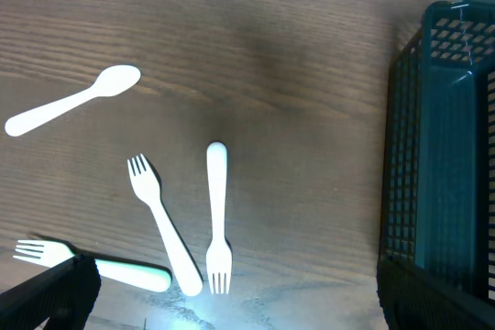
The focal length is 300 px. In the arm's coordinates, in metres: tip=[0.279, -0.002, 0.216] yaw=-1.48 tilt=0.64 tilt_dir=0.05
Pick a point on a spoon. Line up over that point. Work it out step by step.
Spoon: pixel (117, 78)
Spot straight below the gripper: (225, 235)
Gap right in the image ≈ -0.127 m
Gap up in the image ≈ 0.173 m
Image right, in the arm's axes = (cos(yaw), sin(yaw)) = (cos(-1.48), sin(-1.48)) = (0.091, -0.996)
Image up, in the arm's axes = (-sin(yaw), cos(yaw)) = (0.996, 0.091)
Move = gap right × image right + gap up × image up = -0.127 × (0.091, -0.996) + 0.173 × (0.996, 0.091) = (0.161, 0.142) m
New position = tip + move = (0.279, -0.002) + (0.161, 0.142) = (0.440, 0.140) m
Distance to move = √(0.161² + 0.142²) = 0.215 m
Lined up to begin with (within 0.02 m)? 0.215 ≥ 0.02, so no
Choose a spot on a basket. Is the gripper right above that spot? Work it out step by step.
Basket: pixel (454, 191)
Spot straight below the gripper: (225, 235)
Gap right in the image ≈ 0.253 m
Gap up in the image ≈ 0.050 m
Image right, in the arm's axes = (cos(yaw), sin(yaw)) = (cos(-1.48), sin(-1.48)) = (0.091, -0.996)
Image up, in the arm's axes = (-sin(yaw), cos(yaw)) = (0.996, 0.091)
Move = gap right × image right + gap up × image up = 0.253 × (0.091, -0.996) + 0.050 × (0.996, 0.091) = (0.073, -0.247) m
New position = tip + move = (0.279, -0.002) + (0.073, -0.247) = (0.352, -0.249) m
Distance to move = √(0.073² + (-0.247)²) = 0.258 m
Lined up (within 0.02 m)? 0.258 ≥ 0.02, so no
